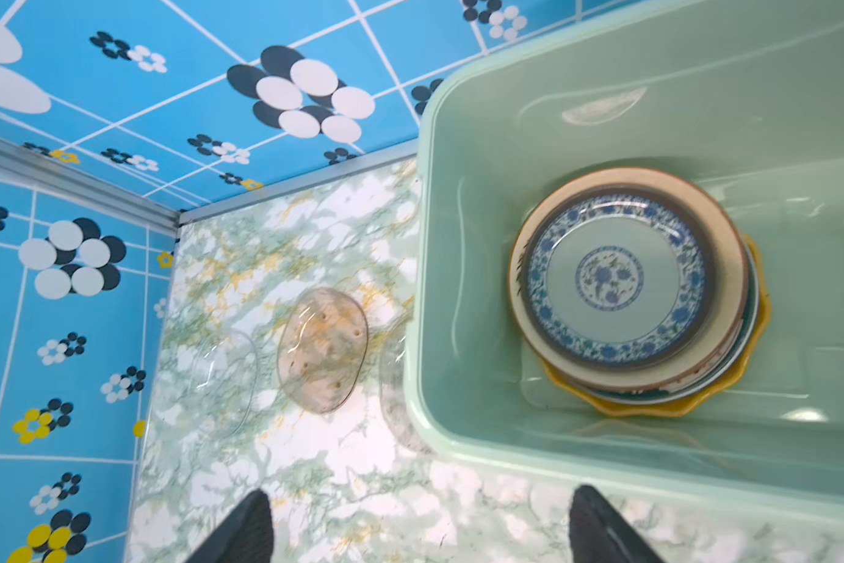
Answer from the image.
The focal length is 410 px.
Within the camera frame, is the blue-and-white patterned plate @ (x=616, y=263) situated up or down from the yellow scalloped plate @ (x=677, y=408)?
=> up
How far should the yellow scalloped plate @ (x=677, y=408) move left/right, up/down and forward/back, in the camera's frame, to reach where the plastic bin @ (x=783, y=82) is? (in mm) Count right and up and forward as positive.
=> [33, 215, -56]
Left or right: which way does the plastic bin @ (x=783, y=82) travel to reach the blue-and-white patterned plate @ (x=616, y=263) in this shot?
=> left
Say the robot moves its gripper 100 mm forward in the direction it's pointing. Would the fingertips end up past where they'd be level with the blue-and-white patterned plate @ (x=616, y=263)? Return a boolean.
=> False
